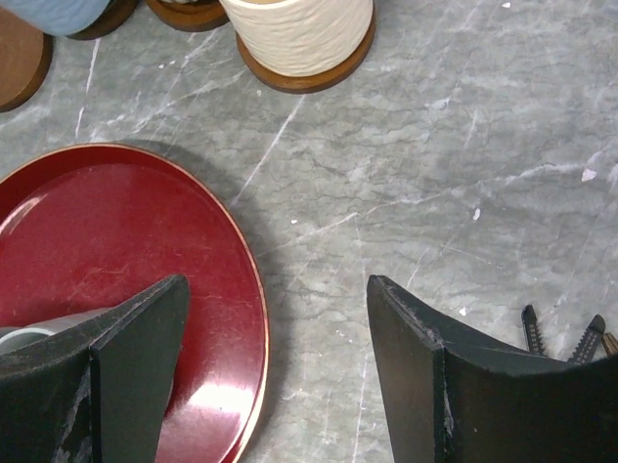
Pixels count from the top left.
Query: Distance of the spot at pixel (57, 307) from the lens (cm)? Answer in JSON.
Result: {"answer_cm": 34.7}
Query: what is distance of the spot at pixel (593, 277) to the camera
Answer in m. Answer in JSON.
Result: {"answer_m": 0.279}
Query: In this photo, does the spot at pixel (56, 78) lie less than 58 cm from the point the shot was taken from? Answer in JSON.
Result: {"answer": true}
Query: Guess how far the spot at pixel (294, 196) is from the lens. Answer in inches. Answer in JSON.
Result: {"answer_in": 12.7}
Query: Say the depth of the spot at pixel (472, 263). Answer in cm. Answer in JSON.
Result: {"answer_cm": 29.4}
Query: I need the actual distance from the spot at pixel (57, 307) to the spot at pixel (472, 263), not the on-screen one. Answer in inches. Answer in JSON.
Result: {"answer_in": 13.0}
